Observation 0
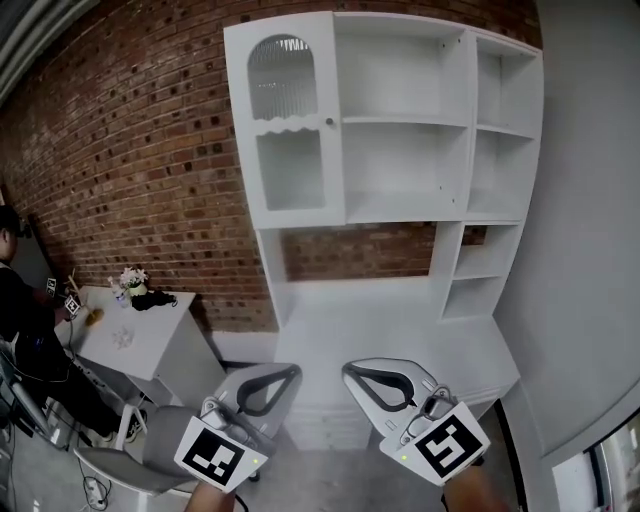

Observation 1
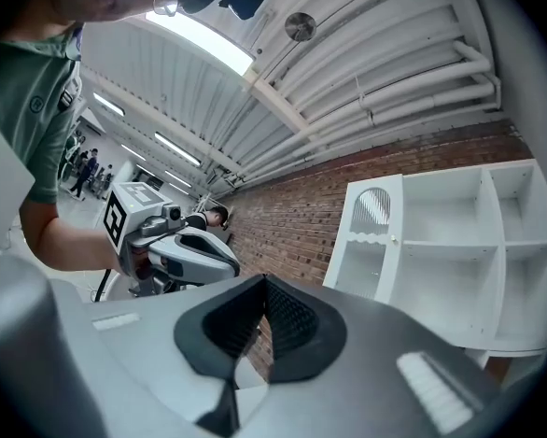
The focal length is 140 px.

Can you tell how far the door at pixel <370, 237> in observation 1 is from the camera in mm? 565
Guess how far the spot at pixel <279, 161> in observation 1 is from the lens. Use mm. 1817
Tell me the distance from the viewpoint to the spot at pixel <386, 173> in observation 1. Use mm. 901
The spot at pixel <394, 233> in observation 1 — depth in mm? 482
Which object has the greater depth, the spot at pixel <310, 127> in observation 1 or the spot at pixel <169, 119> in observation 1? spot at pixel <169, 119> in observation 1
